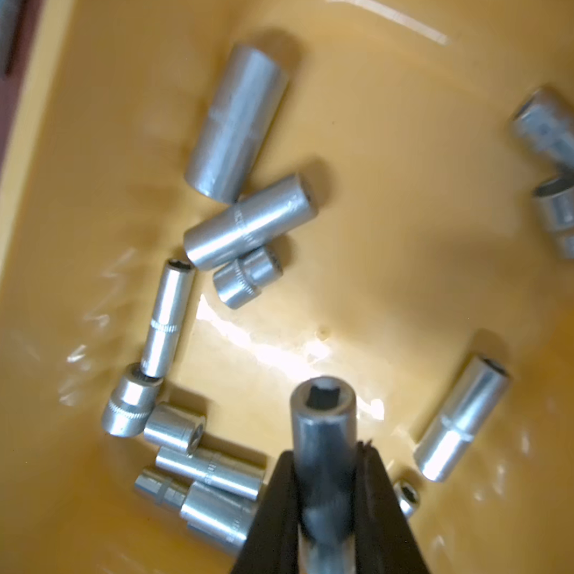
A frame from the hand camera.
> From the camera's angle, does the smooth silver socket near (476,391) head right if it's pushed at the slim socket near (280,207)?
no
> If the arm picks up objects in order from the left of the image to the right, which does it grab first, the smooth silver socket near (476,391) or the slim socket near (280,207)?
the slim socket
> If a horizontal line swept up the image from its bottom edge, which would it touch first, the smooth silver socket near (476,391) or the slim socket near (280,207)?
the smooth silver socket
